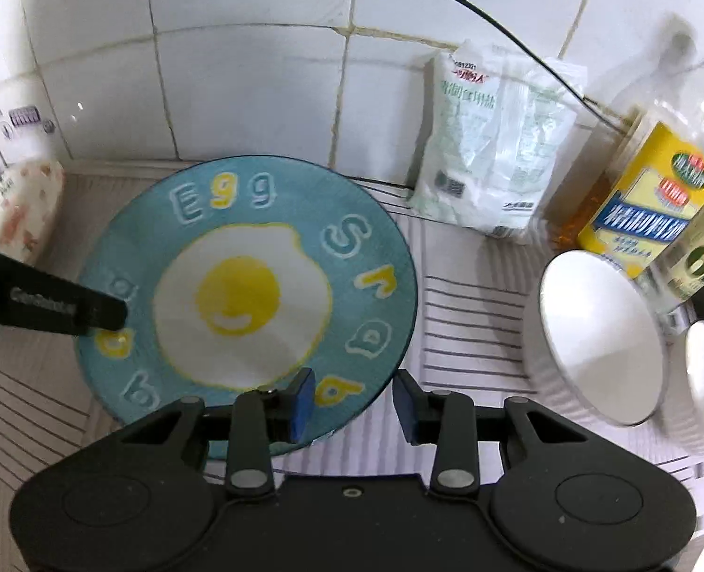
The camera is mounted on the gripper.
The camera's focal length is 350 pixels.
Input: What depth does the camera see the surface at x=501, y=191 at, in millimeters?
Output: ~211 millimeters
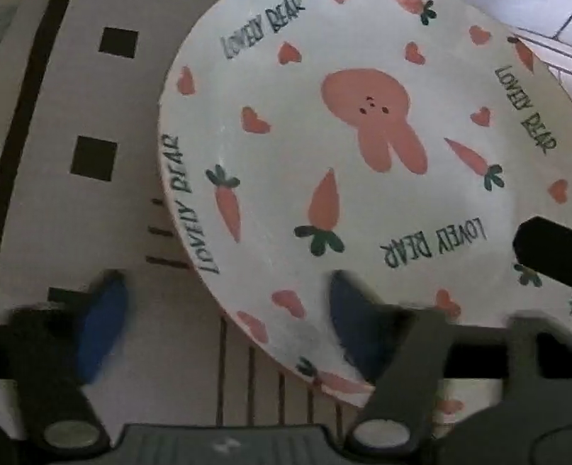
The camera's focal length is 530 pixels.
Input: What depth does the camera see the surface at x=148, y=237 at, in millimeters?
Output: ~168 millimeters
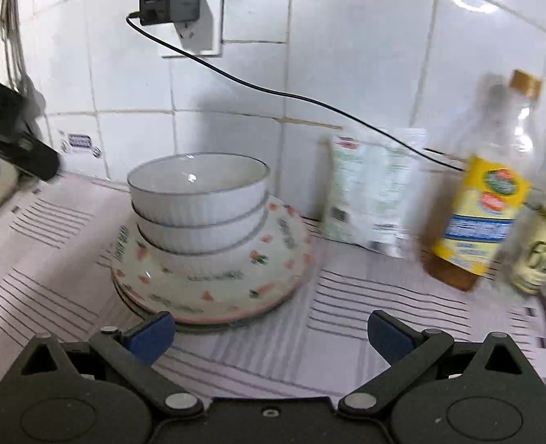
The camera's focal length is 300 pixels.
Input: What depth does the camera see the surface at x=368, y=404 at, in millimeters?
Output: ~52 millimeters
